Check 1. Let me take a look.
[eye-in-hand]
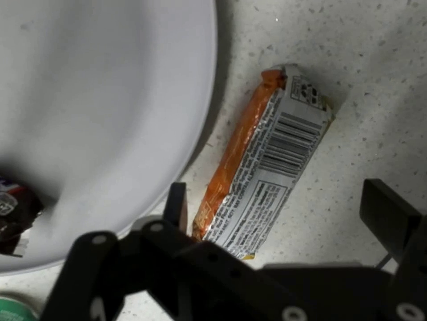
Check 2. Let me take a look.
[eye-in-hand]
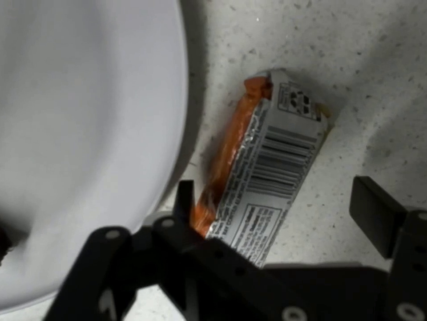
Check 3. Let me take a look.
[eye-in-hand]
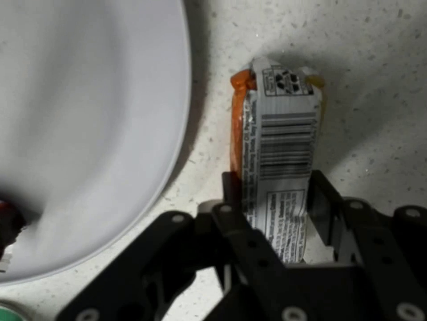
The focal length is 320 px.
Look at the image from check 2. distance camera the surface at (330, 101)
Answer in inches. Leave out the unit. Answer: 6.5
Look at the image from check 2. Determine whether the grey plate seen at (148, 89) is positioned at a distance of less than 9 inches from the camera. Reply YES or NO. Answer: YES.
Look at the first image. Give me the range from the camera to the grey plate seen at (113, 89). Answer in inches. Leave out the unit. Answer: 6.7
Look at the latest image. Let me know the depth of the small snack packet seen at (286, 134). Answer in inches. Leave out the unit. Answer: 5.6
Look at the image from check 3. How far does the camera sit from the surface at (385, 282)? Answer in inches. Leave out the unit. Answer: 3.1
